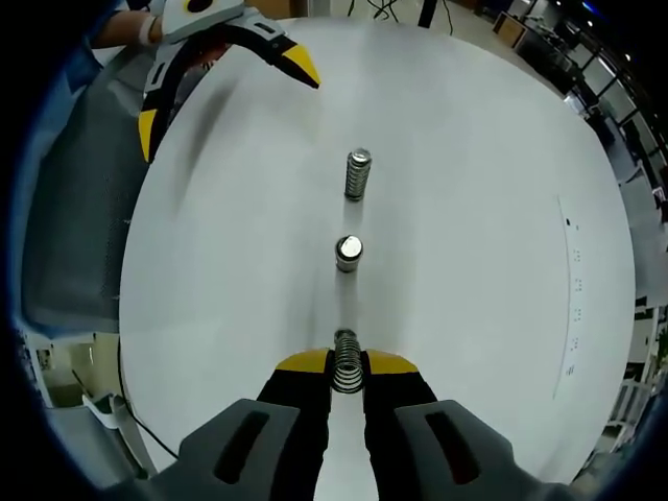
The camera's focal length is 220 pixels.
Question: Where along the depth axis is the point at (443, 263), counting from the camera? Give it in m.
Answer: about 0.172 m

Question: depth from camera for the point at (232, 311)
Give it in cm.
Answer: about 16.0 cm

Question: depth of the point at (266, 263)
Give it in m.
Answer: about 0.168 m

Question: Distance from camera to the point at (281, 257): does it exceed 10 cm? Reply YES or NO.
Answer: YES

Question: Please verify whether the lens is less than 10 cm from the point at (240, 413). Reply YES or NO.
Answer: YES

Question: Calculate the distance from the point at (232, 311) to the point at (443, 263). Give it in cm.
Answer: about 17.8 cm

